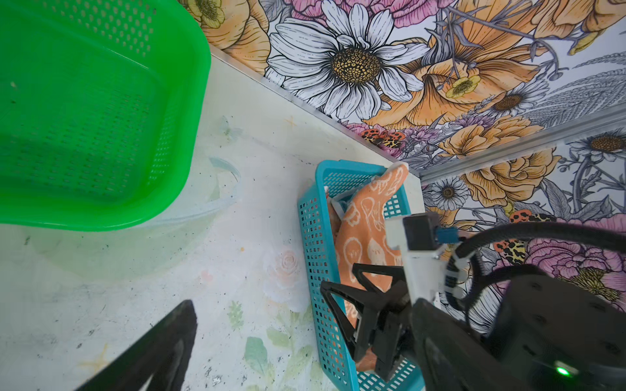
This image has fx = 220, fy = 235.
After flipping this image so left swaps with right, is the green basket at 105,65 on the left or right?
Answer: Right
If this photo were rotated 90 degrees clockwise, would the green basket at 105,65 end up nearer the top or bottom?
Answer: Top
